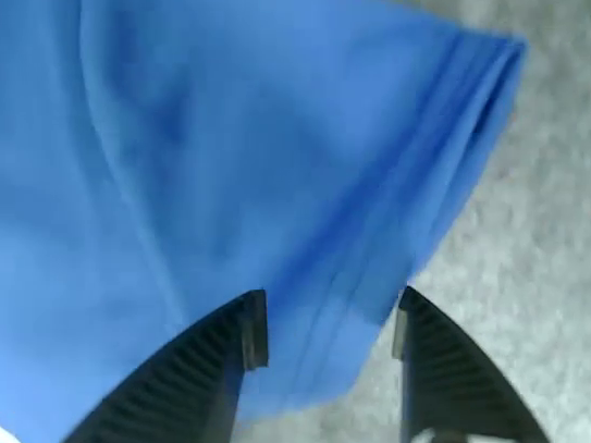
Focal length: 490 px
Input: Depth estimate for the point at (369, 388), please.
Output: about 16.9 cm
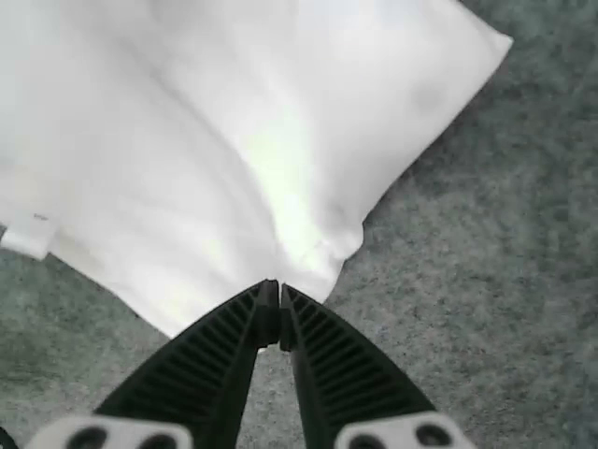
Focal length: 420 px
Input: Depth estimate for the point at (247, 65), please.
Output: about 14.5 cm
